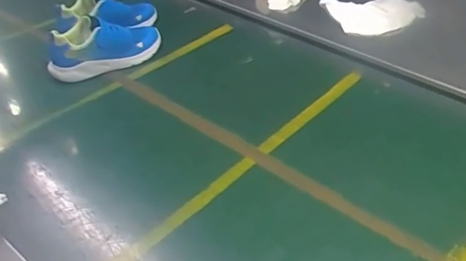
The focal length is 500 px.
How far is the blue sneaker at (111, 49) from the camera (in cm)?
105.7
